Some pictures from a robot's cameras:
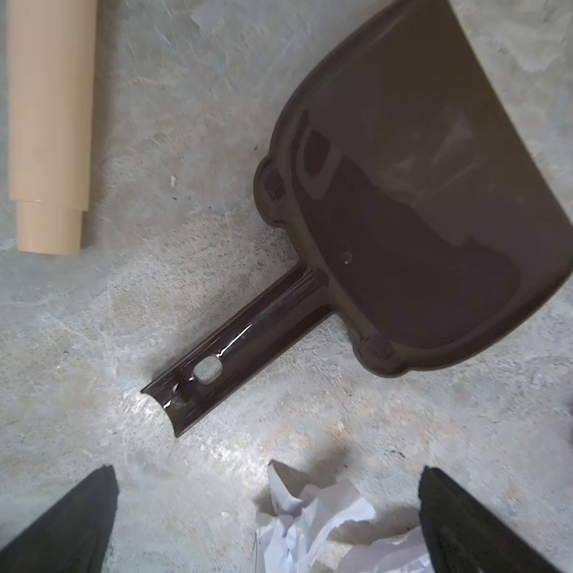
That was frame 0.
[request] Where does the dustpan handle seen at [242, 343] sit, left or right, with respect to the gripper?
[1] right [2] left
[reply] [2]
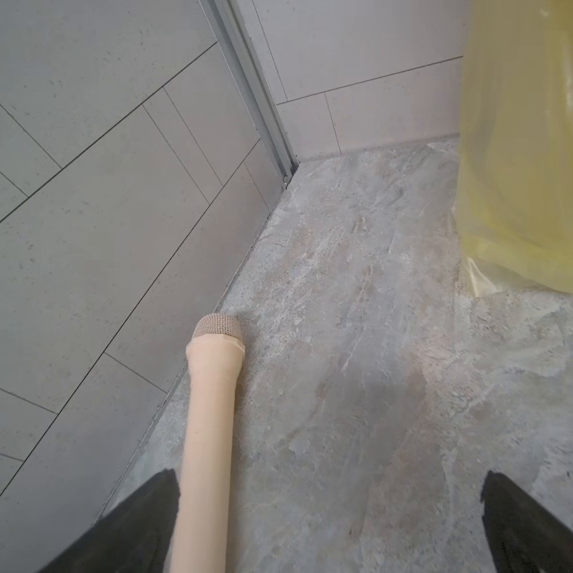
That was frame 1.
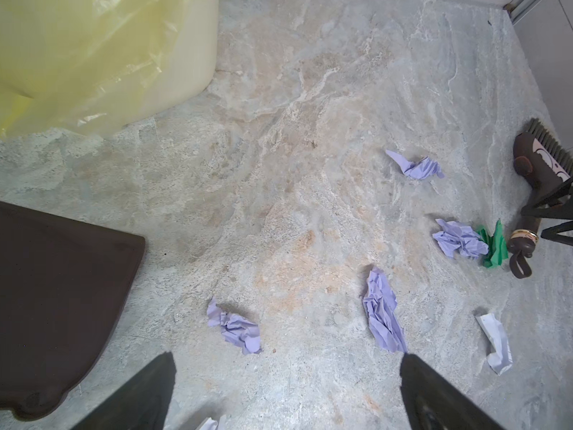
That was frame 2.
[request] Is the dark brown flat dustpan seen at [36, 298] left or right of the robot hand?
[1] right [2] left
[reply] [2]
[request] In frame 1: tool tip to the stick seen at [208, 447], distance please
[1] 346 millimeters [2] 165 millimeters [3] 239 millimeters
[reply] [2]
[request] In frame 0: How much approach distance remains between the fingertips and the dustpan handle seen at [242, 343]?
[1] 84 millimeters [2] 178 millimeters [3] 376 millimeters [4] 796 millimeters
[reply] [1]
